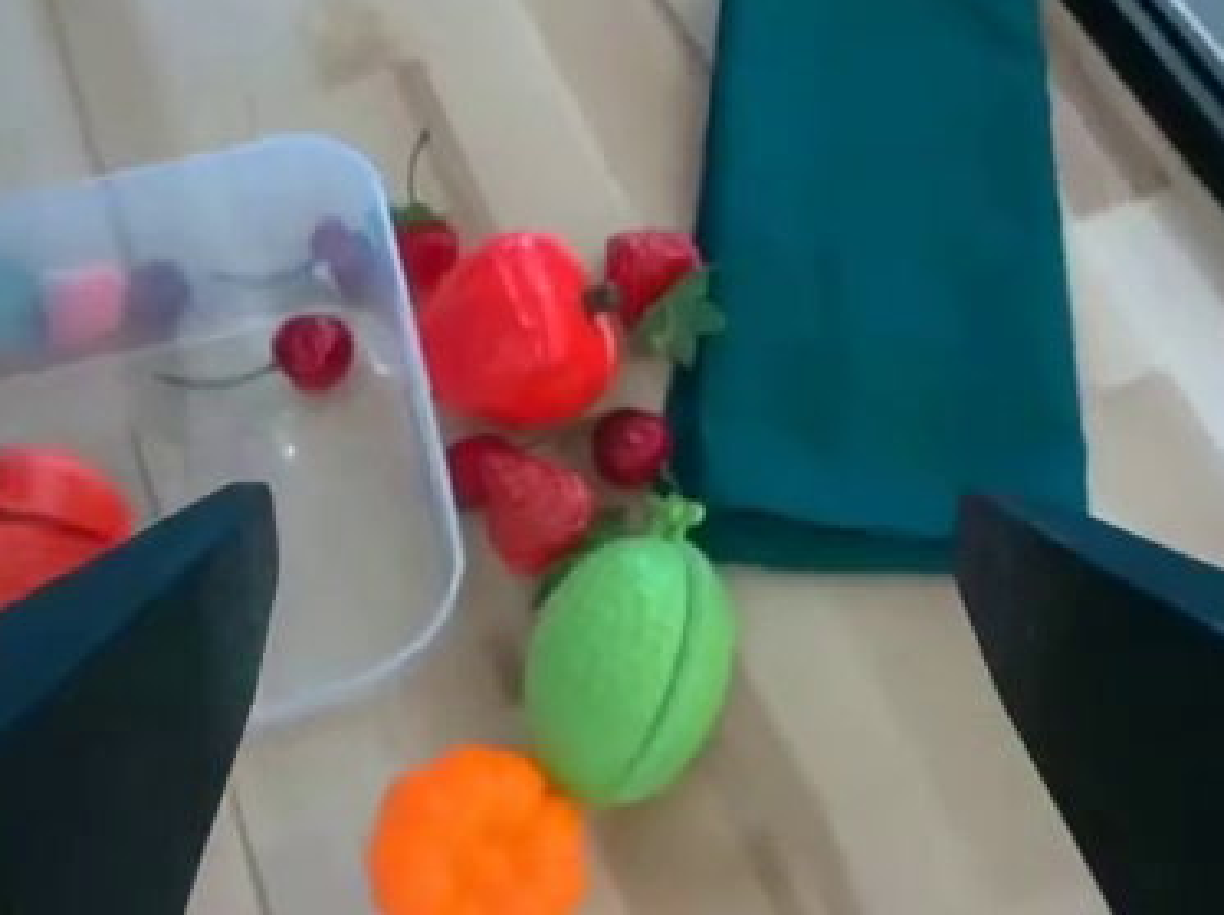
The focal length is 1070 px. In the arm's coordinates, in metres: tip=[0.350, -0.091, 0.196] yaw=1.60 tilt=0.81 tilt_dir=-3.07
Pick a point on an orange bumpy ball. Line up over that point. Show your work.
Orange bumpy ball: pixel (480, 844)
Going straight down, the gripper lands at: (625, 725)
Offset right in the image ≈ -0.034 m
Offset up in the image ≈ -0.026 m
Image right, in the arm's axes = (cos(yaw), sin(yaw)) = (cos(1.60), sin(1.60)) = (-0.029, 1.000)
Image up, in the arm's axes = (-sin(yaw), cos(yaw)) = (-1.000, -0.029)
Move = offset right × image right + offset up × image up = -0.034 × (-0.029, 1.000) + (-0.026) × (-1.000, -0.029) = (0.027, -0.033) m
Goal = tip + move = (0.350, -0.091) + (0.027, -0.033) = (0.377, -0.124) m
Length of the move = √(0.027² + (-0.033)²) = 0.043 m
Already lined up (within 0.02 m)? 0.043 ≥ 0.02, so no
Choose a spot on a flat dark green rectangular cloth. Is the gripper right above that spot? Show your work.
Flat dark green rectangular cloth: pixel (890, 221)
Going straight down, the gripper lands at: (625, 725)
Offset right in the image ≈ 0.092 m
Offset up in the image ≈ 0.159 m
Image right, in the arm's axes = (cos(yaw), sin(yaw)) = (cos(1.60), sin(1.60)) = (-0.029, 1.000)
Image up, in the arm's axes = (-sin(yaw), cos(yaw)) = (-1.000, -0.029)
Move = offset right × image right + offset up × image up = 0.092 × (-0.029, 1.000) + 0.159 × (-1.000, -0.029) = (-0.162, 0.087) m
Goal = tip + move = (0.350, -0.091) + (-0.162, 0.087) = (0.188, -0.004) m
Length of the move = √((-0.162)² + 0.087²) = 0.184 m
Lined up (within 0.02 m)? 0.184 ≥ 0.02, so no
